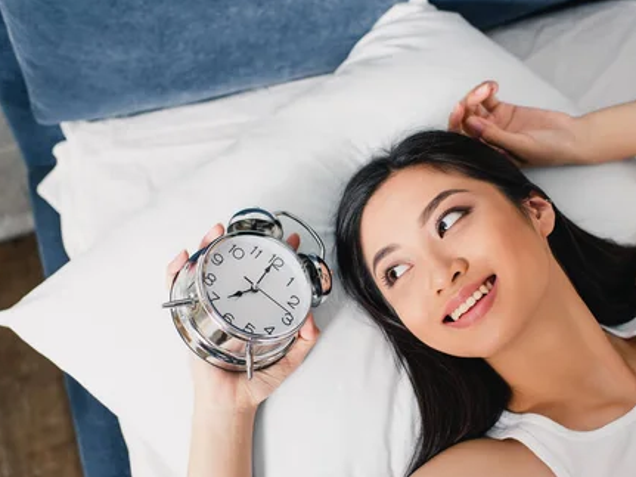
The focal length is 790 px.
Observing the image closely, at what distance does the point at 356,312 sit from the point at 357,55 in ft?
1.49

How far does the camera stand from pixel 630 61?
4.54 ft

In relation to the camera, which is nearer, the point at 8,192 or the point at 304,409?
the point at 304,409

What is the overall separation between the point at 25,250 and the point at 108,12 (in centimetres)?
84

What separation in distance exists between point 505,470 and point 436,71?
565mm

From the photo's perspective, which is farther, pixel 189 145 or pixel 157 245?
pixel 189 145

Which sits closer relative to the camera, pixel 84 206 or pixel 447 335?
pixel 447 335

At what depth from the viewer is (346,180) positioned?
1.08 metres

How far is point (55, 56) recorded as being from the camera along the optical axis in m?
1.19

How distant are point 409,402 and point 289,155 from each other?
0.36m

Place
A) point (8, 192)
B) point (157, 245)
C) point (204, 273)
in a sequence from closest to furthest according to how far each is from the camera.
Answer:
point (204, 273)
point (157, 245)
point (8, 192)

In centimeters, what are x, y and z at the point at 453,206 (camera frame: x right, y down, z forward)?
(16, -4, 93)

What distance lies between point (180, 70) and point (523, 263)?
64cm

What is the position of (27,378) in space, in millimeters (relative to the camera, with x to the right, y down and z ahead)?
(-614, 296, 1694)

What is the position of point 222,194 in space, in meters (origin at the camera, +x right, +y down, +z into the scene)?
(-0.13, -0.06, 1.04)

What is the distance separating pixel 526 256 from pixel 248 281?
1.06ft

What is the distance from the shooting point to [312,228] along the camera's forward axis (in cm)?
104

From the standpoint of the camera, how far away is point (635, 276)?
3.75 ft

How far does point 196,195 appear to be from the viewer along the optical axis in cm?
105

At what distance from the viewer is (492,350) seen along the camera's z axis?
0.91m

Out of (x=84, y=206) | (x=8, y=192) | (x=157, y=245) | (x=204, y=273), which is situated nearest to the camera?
(x=204, y=273)

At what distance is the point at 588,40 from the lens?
56.3 inches

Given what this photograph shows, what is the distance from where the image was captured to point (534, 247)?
36.8 inches
